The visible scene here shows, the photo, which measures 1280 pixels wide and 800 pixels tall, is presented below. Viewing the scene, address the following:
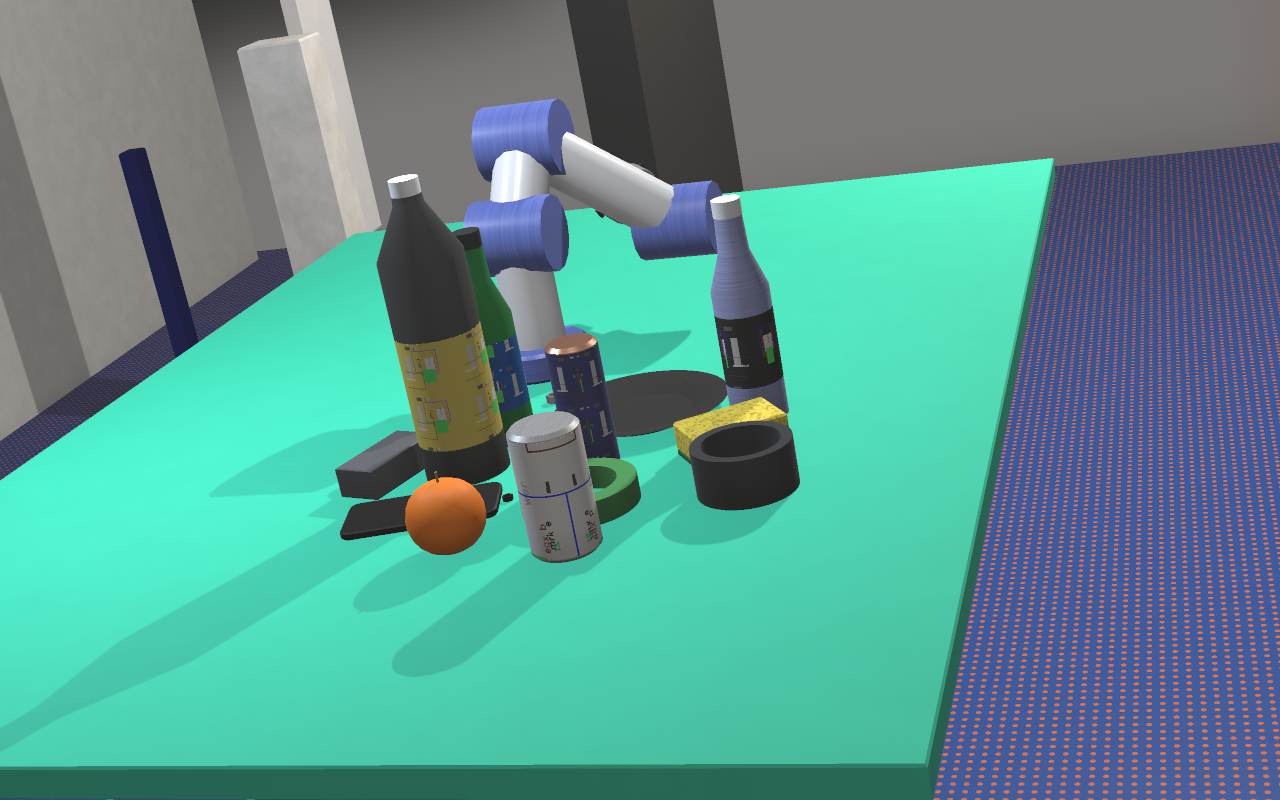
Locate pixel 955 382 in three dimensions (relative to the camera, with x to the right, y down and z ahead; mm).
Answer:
(324, -18, 1790)

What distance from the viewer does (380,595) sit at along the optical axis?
5.077 ft

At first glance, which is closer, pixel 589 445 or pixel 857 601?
pixel 857 601

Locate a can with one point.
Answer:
(583, 390)

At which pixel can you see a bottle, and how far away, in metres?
(744, 313), 1.736 metres

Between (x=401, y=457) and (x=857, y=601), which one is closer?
(x=857, y=601)

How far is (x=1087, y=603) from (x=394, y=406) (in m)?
1.562

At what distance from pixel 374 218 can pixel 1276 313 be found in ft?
7.550

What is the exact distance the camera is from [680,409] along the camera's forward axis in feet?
6.060

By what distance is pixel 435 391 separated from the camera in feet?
5.662

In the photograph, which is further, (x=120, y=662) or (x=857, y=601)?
(x=120, y=662)

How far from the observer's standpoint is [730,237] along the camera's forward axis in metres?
1.724

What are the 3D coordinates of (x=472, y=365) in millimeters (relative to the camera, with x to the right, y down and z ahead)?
(-166, -34, 1731)

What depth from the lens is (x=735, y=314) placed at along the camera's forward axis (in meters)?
1.737

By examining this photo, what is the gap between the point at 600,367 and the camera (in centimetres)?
170.4

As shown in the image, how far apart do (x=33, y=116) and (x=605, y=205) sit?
12.937 feet

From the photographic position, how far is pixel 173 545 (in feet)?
5.736

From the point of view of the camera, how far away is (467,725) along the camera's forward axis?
1301 mm

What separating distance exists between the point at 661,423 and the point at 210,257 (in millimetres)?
4976
